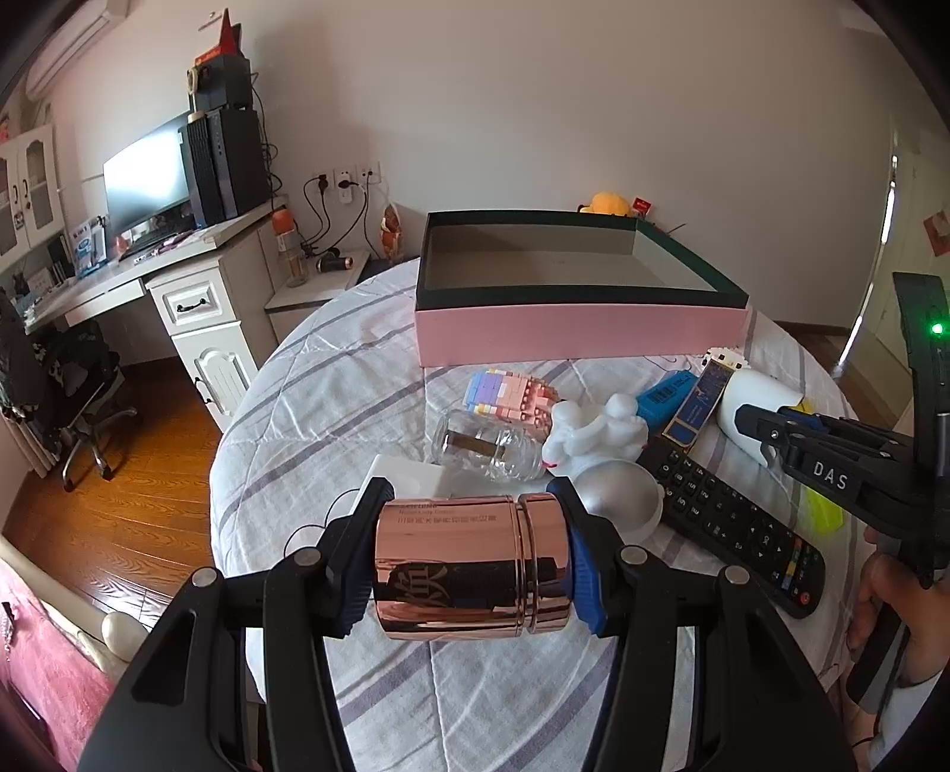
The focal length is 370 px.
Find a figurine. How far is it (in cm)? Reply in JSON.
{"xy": [599, 440], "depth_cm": 15.0}
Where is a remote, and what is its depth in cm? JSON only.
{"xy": [732, 520], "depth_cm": 14.1}
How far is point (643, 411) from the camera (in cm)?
20.5
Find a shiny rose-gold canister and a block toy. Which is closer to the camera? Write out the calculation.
Shiny rose-gold canister: at (472, 573), depth ≈ 8.2 cm
Block toy: at (507, 392), depth ≈ 17.8 cm
Depths: 8.2 < 17.8
Closer to the camera: shiny rose-gold canister
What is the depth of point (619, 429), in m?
0.147
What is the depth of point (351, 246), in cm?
129.1
